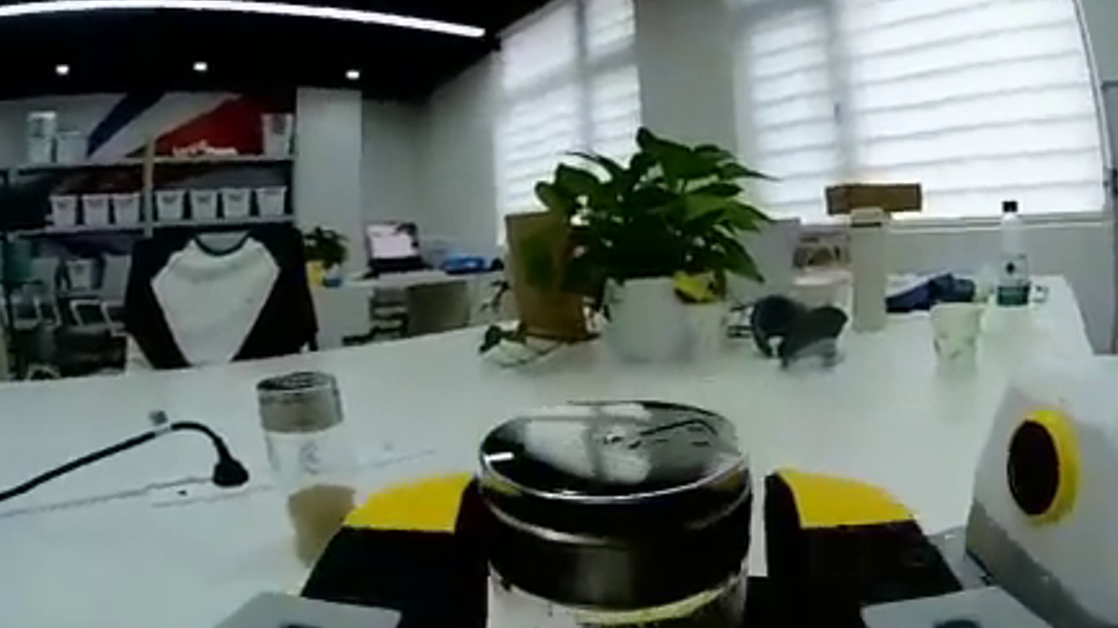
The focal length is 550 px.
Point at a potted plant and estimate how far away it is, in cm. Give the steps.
Position in the image: (657, 220)
Edge pixels: (585, 293), (736, 160)
Size in pixels = sqrt((736 - 585)**2 + (293 - 160)**2) = 201 px
Physical size ~ 31.2 cm
Distance from the camera = focal length * physical size / size in pixels = 550 * 31.2 / 201 = 85.4 cm
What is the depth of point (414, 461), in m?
0.45
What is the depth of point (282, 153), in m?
4.16
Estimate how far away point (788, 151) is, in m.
2.46
